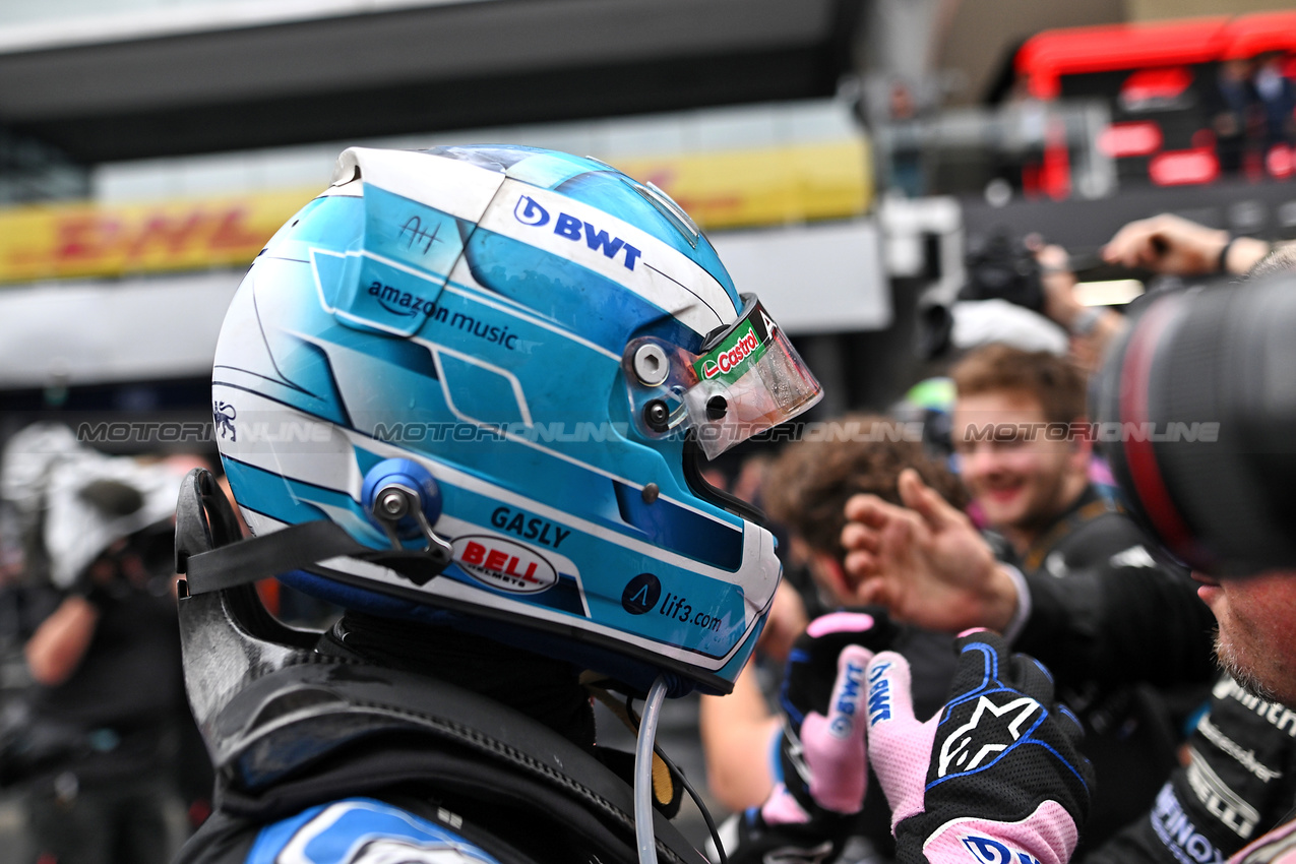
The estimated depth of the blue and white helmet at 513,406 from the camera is 24.9 in.
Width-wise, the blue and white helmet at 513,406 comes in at 10.4 in.
